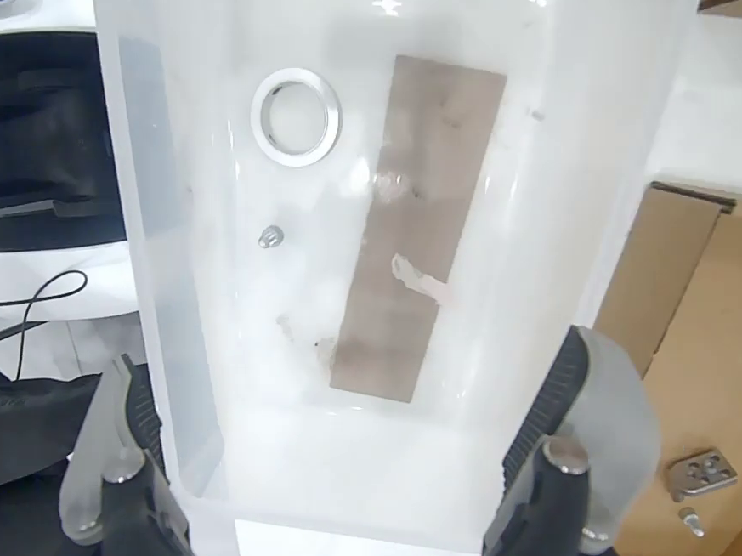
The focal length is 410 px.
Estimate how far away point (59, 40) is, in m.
0.531
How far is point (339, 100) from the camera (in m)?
0.222
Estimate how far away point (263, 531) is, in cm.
39.3
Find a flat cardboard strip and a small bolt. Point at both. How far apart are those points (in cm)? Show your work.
Flat cardboard strip: at (444, 123), depth ≈ 22.3 cm
Small bolt: at (269, 235), depth ≈ 25.2 cm
Gap in the image plane ≈ 11.4 cm
Depth gap = 25.2 - 22.3 = 2.9 cm
Straight-line distance = √(gap in the image plane² + depth gap²) = √(11.4² + 2.9²) = 11.8 cm
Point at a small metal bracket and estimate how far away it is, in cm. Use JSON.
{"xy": [705, 473], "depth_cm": 29.0}
